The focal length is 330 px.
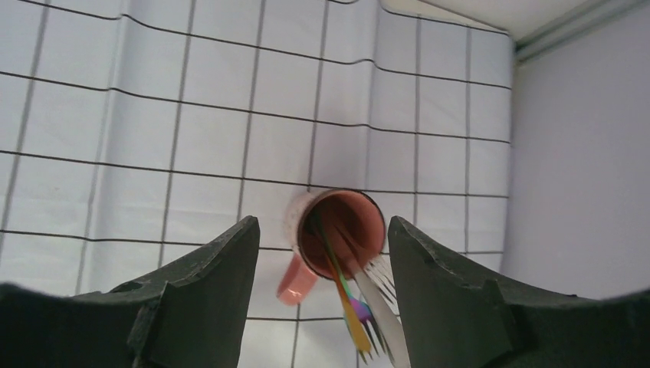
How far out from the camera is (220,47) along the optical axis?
0.400 meters

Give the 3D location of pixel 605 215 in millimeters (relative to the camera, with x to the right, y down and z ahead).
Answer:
(323, 37, 381)

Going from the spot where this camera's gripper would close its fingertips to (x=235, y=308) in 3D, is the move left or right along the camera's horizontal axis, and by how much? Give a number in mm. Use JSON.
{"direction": "left", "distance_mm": 29}

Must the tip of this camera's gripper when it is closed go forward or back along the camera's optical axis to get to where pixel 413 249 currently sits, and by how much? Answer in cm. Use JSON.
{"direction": "back", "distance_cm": 4.1}

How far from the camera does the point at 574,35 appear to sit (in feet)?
1.509

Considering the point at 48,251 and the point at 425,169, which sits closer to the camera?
the point at 48,251

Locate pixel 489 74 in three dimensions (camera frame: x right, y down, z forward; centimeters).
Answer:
(24.2, -16.4, 49.1)

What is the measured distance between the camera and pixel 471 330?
0.217ft

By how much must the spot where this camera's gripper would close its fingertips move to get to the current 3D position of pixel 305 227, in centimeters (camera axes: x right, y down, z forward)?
(-2.2, 2.9, 20.6)

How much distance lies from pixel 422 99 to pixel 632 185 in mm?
257

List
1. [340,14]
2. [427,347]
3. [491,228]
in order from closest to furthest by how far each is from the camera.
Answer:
[427,347], [340,14], [491,228]

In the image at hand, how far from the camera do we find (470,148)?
1.568 feet

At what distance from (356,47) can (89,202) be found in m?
0.372

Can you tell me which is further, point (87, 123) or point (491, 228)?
point (491, 228)

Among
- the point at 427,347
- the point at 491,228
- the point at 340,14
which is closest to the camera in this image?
the point at 427,347

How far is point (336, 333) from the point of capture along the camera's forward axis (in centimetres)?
40.7

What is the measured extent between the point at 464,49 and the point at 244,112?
0.330m

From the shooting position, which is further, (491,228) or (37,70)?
(491,228)

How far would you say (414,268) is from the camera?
0.107 m

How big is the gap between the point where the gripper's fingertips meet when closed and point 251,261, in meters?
0.037

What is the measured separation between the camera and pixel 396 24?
0.457m

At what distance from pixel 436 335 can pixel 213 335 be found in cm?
5.9

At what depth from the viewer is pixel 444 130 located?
469mm

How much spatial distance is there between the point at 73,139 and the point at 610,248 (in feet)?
2.003

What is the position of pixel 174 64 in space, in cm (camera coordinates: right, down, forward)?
(-18.1, -14.2, 38.7)

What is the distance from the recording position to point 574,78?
450 millimetres
